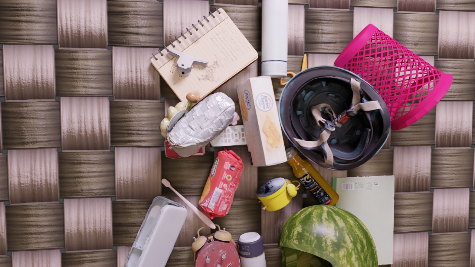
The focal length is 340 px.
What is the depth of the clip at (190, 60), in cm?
81.9
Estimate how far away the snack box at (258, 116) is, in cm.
82.6
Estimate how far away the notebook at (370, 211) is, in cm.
94.5
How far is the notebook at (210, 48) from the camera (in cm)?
84.3
